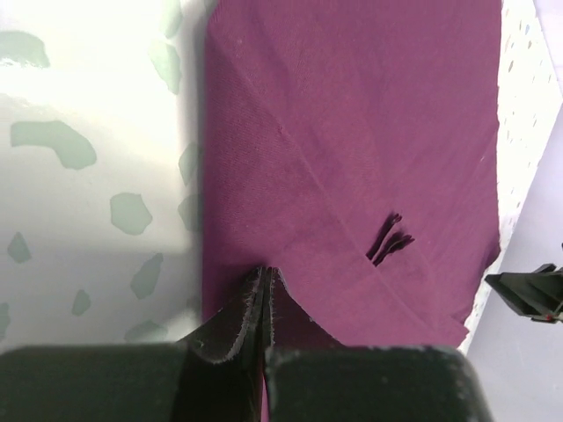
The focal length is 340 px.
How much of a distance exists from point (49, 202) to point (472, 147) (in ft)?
1.12

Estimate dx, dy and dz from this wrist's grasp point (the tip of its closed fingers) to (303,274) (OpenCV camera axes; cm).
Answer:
(1.6, 0.8, 3.3)

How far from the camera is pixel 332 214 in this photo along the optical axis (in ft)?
0.60

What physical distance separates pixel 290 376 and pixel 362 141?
0.552ft

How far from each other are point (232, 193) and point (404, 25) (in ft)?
0.44

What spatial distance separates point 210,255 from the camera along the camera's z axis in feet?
0.43

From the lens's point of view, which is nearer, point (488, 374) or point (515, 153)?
point (515, 153)

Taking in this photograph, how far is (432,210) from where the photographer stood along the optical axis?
0.990 feet

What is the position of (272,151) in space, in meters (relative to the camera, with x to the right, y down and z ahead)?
(-0.006, -0.024, 0.134)

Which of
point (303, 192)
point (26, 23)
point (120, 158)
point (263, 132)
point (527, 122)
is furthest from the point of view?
point (527, 122)

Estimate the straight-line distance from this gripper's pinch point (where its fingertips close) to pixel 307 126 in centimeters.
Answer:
6.6

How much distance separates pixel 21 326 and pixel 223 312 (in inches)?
2.18

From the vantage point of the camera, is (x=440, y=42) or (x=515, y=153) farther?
(x=515, y=153)

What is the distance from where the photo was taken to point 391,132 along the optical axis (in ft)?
0.68

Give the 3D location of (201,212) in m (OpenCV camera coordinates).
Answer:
(-0.031, -0.001, 0.125)

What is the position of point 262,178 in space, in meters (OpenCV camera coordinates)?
(-0.010, -0.014, 0.135)

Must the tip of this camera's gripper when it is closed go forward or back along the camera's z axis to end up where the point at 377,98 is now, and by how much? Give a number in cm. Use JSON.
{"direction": "forward", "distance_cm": 3.6}

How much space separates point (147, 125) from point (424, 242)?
0.899 ft

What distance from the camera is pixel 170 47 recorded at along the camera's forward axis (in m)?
0.10

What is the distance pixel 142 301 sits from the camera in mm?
119

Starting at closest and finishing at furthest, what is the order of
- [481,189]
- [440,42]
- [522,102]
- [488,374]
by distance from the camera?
[440,42], [481,189], [522,102], [488,374]

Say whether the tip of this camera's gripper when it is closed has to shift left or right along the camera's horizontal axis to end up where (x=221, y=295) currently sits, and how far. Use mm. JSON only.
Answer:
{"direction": "left", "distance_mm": 19}

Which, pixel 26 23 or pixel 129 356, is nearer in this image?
pixel 129 356

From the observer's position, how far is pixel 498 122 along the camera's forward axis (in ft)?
1.18

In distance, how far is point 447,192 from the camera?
12.41 inches

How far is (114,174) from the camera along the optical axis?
98mm

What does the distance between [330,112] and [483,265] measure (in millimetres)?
513
